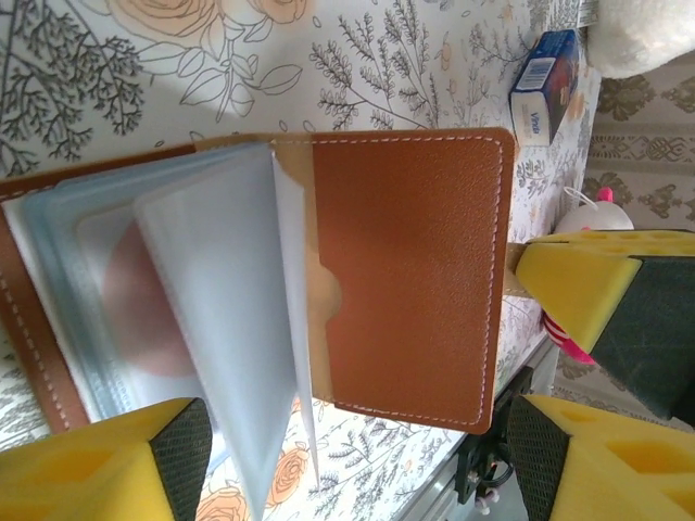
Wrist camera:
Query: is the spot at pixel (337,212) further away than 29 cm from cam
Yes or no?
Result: no
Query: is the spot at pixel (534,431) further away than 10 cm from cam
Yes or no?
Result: no
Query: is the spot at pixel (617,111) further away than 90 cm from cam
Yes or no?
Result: no
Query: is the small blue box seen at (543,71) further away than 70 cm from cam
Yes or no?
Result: no
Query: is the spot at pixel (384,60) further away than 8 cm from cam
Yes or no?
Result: yes
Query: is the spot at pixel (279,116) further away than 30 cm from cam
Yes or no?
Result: no
